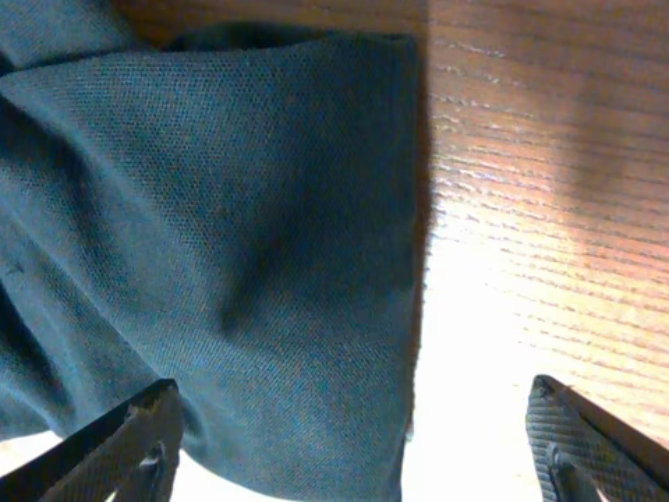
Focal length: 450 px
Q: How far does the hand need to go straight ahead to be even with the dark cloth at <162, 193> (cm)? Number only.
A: 3.9
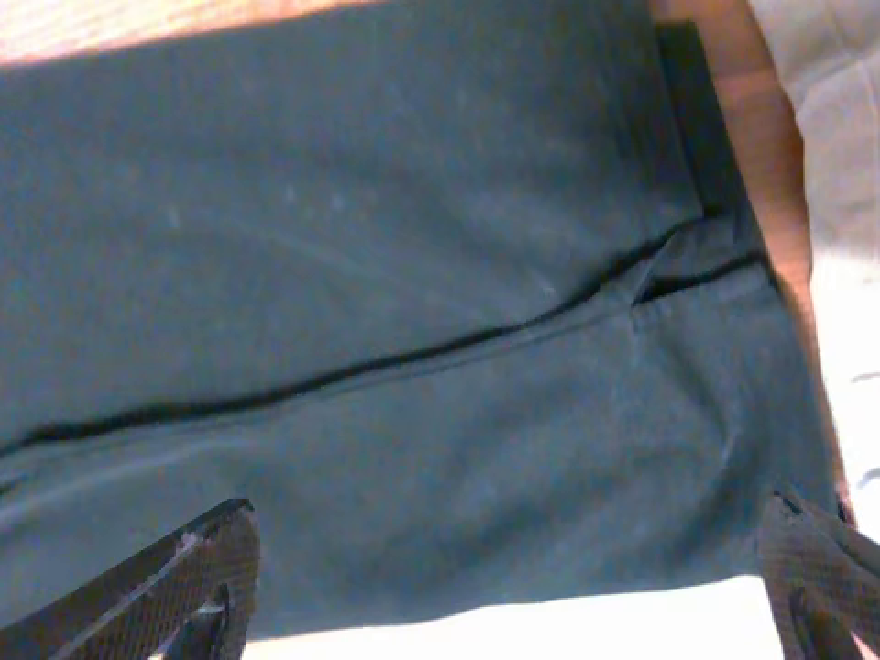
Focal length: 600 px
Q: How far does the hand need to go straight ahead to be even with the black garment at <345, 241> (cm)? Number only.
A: 16.3
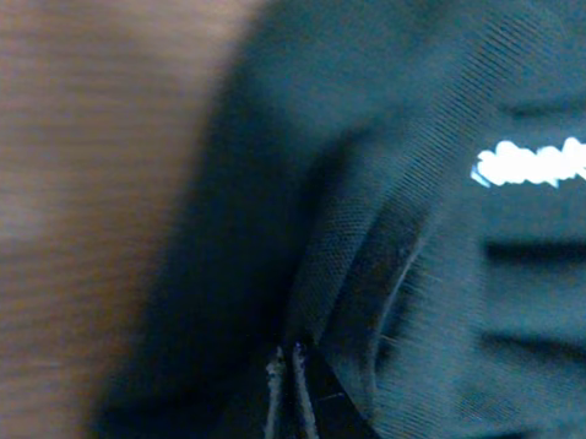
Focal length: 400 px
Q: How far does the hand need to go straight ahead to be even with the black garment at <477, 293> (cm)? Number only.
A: 2.6
